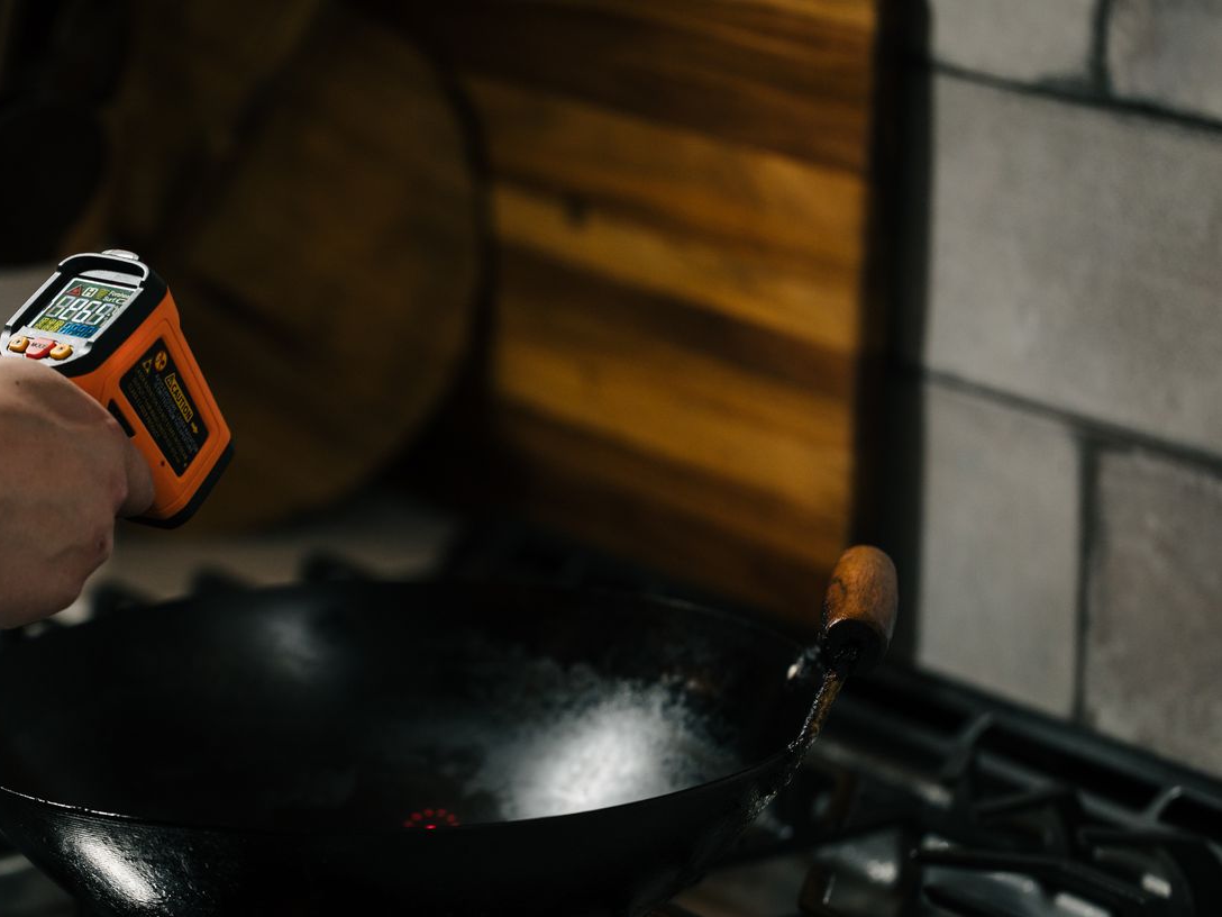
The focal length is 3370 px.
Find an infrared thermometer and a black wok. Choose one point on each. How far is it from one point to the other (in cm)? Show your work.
Infrared thermometer: pixel (122, 378), depth ≈ 124.3 cm
Black wok: pixel (389, 766), depth ≈ 143.8 cm
Gap across the image ≈ 18.4 cm
Depth gap = 143.8 − 124.3 = 19.5 cm
Straight-line distance = √(gap across the image² + depth gap²) = √(18.4² + 19.5²) = 26.8 cm
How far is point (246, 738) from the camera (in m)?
1.434
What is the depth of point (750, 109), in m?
1.768
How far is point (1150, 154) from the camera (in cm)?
156.1
